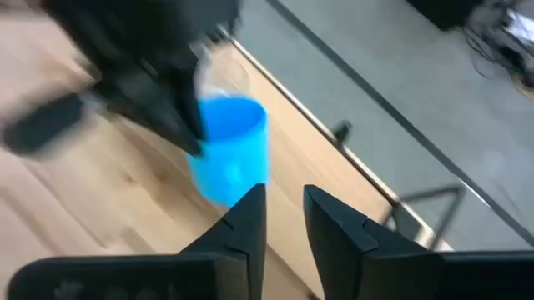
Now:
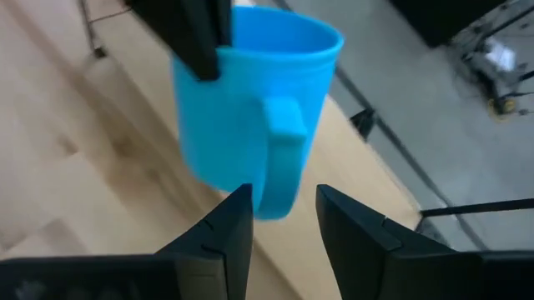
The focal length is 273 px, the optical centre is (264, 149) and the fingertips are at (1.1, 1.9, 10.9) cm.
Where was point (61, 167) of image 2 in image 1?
[126, 192]
